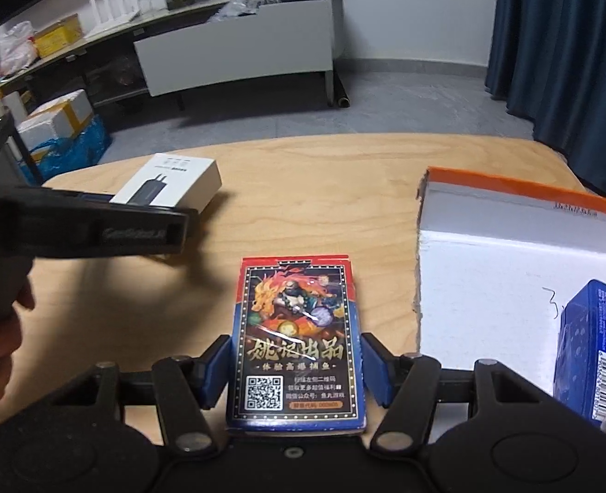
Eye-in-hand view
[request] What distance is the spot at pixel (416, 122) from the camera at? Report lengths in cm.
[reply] It's about 107.4 cm away.
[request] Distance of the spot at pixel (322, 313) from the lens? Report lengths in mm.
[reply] The spot at pixel (322, 313) sits about 139 mm away.
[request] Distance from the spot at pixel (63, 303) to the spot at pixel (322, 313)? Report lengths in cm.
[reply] That's roughly 19.0 cm.
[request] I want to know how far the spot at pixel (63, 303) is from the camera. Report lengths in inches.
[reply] Depth: 7.9 in.
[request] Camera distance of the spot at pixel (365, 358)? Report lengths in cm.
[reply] It's 11.9 cm away.
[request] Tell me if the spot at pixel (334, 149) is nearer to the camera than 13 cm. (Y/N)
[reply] N
